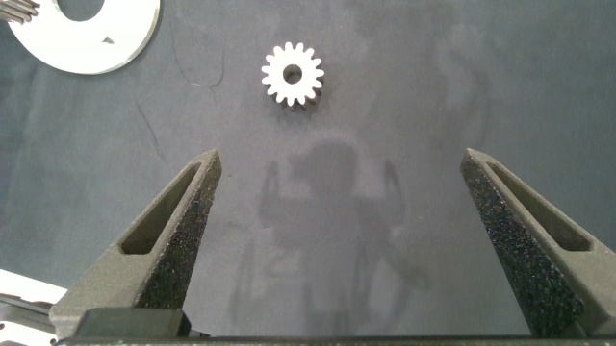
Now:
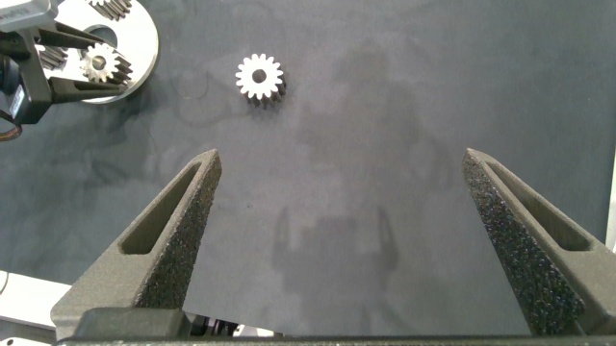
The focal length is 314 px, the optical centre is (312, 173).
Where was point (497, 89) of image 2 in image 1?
[587, 120]
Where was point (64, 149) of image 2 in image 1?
[45, 132]
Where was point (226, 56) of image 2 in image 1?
[249, 32]
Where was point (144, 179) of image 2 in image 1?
[143, 180]
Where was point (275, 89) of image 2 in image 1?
[312, 95]
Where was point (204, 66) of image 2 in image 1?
[219, 43]
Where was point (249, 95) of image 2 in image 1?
[278, 99]
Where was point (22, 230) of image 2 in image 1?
[2, 222]
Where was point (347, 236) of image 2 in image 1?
[374, 272]
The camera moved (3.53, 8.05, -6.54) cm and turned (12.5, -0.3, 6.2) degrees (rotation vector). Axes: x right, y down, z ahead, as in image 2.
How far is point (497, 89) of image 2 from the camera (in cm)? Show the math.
In image 1: (587, 120)
Lens distortion: small
With the camera's turn undone = (587, 120) rotated by (-12.5, 0.3, -6.2) degrees = (580, 160)
Disparity in x = 580 - 497 = 83 px
Pixels from centre = 580 - 312 = 268 px
Depth = (focal length × move right - pixels from centre × move ahead) / disparity = (314 × 3.53 - 268 × (-6.54)) / 83 = (1108.42 - (-1752.72)) / 83 = 2861.14 / 83 = 34.5 cm
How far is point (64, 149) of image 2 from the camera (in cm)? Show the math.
In image 1: (45, 132)
Lens distortion: small
With the camera's turn undone = (45, 132) rotated by (-12.5, 0.3, -6.2) degrees = (47, 230)
Disparity in y = 230 - 149 = 81 px
Pixels from centre = 230 - 173 = 57 px
Depth = (focal length × move down - pixels from centre × move ahead) / disparity = (314 × 8.05 - 57 × (-6.54)) / 81 = (2527.7 - (-372.78)) / 81 = 2900.48 / 81 = 35.8 cm
